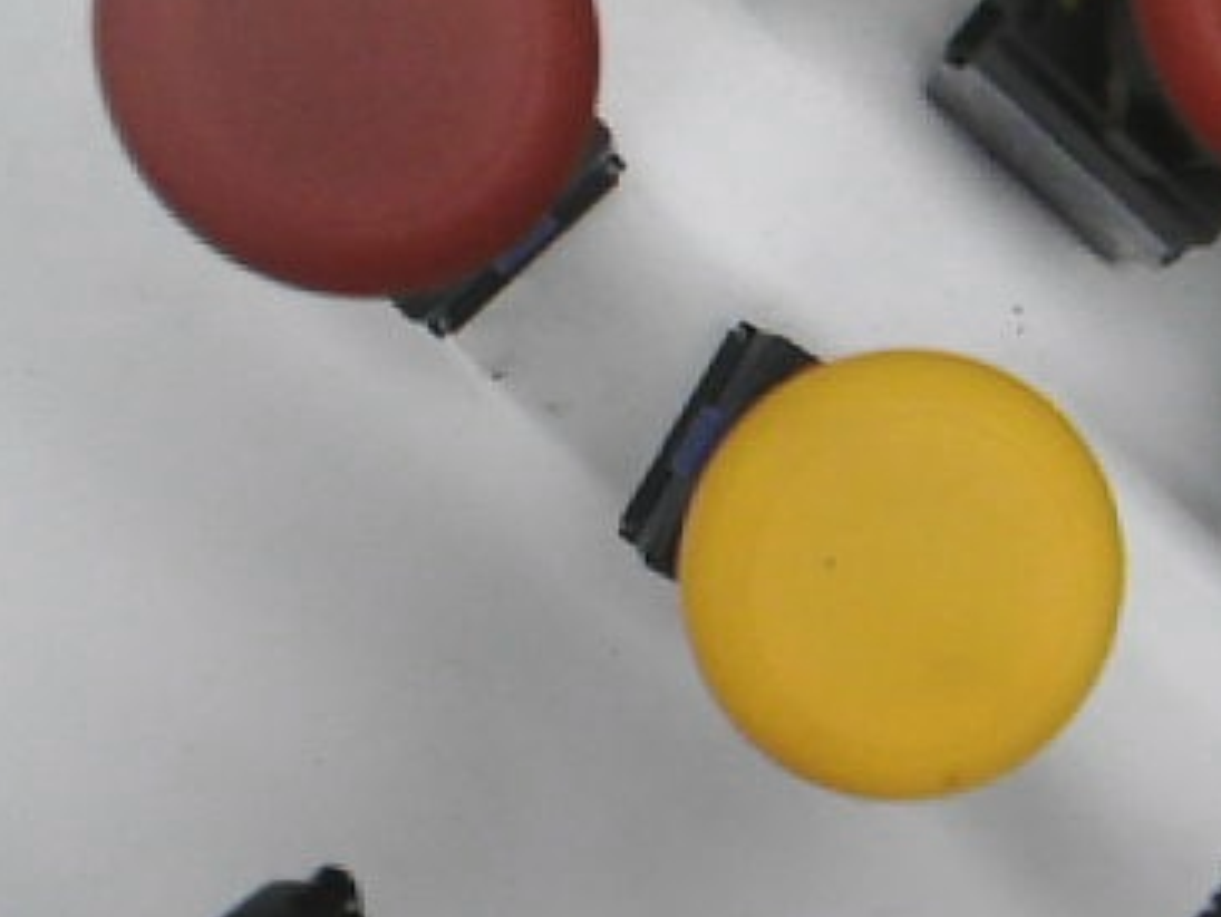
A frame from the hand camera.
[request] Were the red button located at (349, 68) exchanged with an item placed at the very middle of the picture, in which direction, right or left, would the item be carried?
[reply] left
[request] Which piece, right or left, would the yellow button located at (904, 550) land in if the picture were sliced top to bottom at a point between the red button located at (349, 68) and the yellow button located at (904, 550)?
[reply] right
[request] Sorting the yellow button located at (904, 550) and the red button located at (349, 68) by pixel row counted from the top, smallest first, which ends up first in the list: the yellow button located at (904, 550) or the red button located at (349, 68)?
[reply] the red button
